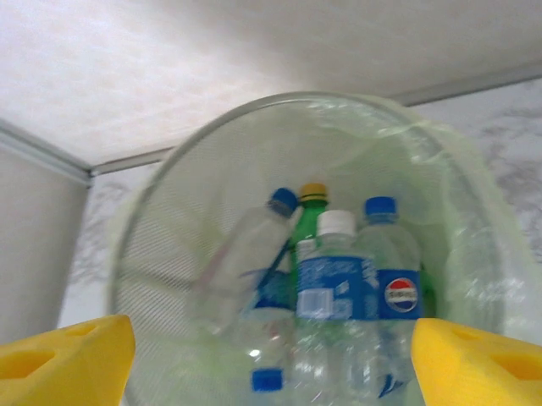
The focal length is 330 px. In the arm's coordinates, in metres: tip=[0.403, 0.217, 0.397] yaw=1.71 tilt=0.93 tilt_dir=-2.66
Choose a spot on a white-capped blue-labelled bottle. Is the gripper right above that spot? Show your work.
White-capped blue-labelled bottle: at (332, 274)
Going straight down, the gripper lands at: (374, 349)
Error right in the picture ~ -0.020 m
Error up in the picture ~ 0.050 m
Picture right, in the arm's axes = (cos(yaw), sin(yaw)) = (cos(1.71), sin(1.71)) = (-0.139, 0.990)
Picture up, in the arm's axes = (-sin(yaw), cos(yaw)) = (-0.990, -0.139)
Move = error right * picture right + error up * picture up = -0.020 * (-0.139, 0.990) + 0.050 * (-0.990, -0.139) = (-0.047, -0.027) m
New position = tip + move = (0.403, 0.217) + (-0.047, -0.027) = (0.356, 0.190) m
Length of the move = sqrt((-0.047)**2 + (-0.027)**2) = 0.054 m
Lined up (within 0.02 m)? 0.054 >= 0.02, so no
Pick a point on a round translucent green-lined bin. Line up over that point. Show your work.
Round translucent green-lined bin: at (162, 255)
Going straight down, the gripper lands at: (374, 349)
Error right in the picture ~ -0.169 m
Error up in the picture ~ 0.077 m
Picture right, in the arm's axes = (cos(yaw), sin(yaw)) = (cos(1.71), sin(1.71)) = (-0.139, 0.990)
Picture up, in the arm's axes = (-sin(yaw), cos(yaw)) = (-0.990, -0.139)
Move = error right * picture right + error up * picture up = -0.169 * (-0.139, 0.990) + 0.077 * (-0.990, -0.139) = (-0.053, -0.178) m
New position = tip + move = (0.403, 0.217) + (-0.053, -0.178) = (0.350, 0.039) m
Length of the move = sqrt((-0.053)**2 + (-0.178)**2) = 0.186 m
Lined up before moving (within 0.02 m)? 0.186 >= 0.02, so no
